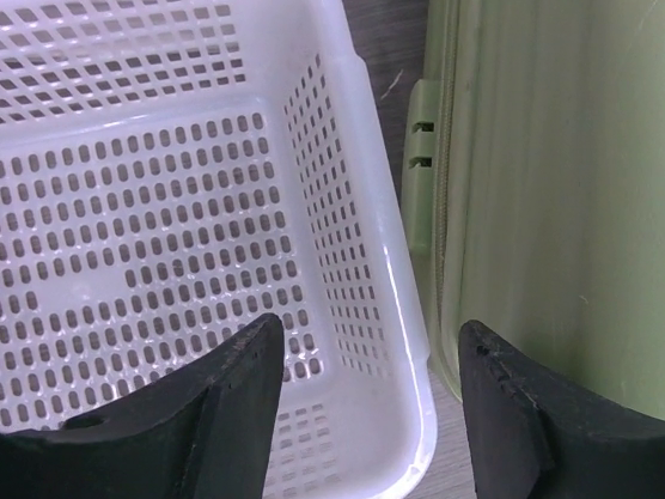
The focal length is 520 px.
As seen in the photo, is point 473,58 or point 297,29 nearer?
point 473,58

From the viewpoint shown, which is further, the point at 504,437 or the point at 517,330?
the point at 517,330

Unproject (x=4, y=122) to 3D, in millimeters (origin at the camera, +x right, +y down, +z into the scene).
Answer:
(-183, -71, 306)

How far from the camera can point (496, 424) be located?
0.321 feet

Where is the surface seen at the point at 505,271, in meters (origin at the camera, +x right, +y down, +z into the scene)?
(0.055, 0.007, 0.160)

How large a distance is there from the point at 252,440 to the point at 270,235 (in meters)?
0.222

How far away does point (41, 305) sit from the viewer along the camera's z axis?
0.320 m

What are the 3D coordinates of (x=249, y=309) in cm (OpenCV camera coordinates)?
(-5.1, 3.8, 32.7)

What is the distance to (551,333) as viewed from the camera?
0.129 metres

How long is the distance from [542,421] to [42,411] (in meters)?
0.325

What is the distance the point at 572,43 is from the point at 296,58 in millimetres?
171

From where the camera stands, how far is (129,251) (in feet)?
1.070

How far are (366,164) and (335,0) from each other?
0.075 metres

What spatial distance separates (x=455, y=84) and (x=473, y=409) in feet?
0.478

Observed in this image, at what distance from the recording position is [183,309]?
0.324 meters

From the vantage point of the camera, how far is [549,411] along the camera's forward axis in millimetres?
75

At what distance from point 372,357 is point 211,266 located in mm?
125

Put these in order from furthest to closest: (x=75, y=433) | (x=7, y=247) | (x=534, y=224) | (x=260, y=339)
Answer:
(x=7, y=247) → (x=534, y=224) → (x=260, y=339) → (x=75, y=433)

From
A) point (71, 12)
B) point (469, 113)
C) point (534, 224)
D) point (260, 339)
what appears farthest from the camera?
point (71, 12)

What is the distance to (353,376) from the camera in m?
0.301

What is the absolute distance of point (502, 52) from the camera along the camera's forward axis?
17.8 cm

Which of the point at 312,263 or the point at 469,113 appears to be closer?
the point at 469,113

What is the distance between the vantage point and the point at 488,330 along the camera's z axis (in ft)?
0.411
